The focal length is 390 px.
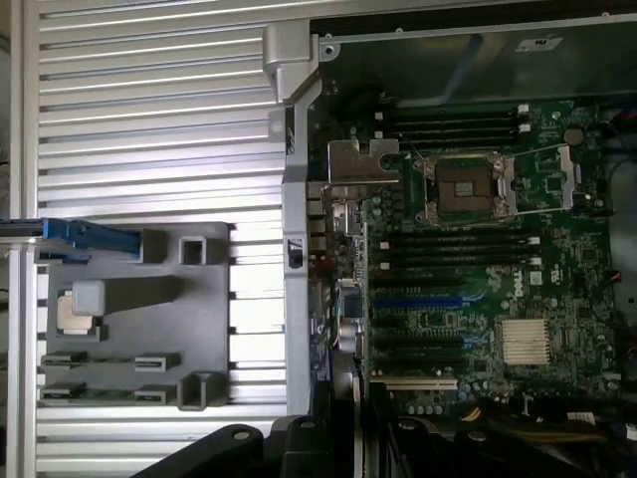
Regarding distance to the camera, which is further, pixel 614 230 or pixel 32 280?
pixel 32 280

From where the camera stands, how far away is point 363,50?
297mm

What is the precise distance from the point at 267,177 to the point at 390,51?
20.0 cm

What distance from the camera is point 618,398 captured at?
38.7cm

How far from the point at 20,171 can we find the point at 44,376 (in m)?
0.251

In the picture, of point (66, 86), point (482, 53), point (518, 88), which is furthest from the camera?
point (66, 86)

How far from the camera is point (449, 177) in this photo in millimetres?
413

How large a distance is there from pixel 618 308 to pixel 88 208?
1.978ft

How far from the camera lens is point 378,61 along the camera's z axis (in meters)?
0.320

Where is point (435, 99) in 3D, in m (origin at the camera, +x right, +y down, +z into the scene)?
(0.124, -0.152, 0.410)

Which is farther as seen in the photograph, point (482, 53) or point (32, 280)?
point (32, 280)

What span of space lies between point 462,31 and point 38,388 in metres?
0.575

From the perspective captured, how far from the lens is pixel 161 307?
44.5 cm

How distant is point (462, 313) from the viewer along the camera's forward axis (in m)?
0.405

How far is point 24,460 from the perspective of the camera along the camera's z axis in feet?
1.505

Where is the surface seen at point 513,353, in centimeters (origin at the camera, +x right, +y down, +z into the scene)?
(19.7, 11.0, 39.2)

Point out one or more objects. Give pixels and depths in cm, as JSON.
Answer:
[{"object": "motherboard", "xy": [478, 279], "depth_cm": 40.6}]

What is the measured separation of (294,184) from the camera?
0.897ft
